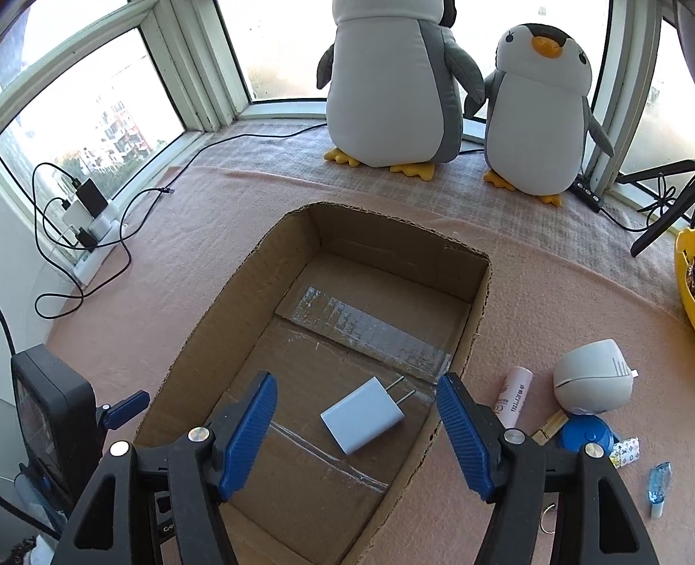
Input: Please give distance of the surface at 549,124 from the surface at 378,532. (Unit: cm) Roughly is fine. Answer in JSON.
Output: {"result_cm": 37}
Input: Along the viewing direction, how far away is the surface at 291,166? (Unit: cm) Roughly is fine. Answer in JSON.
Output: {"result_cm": 40}
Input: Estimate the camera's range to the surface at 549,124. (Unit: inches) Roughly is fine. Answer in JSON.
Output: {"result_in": 9}
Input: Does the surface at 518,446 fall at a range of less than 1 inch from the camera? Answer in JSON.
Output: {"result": false}
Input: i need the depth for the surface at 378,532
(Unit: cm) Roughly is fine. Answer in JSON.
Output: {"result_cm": 11}
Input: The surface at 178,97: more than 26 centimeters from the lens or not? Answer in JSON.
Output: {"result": true}
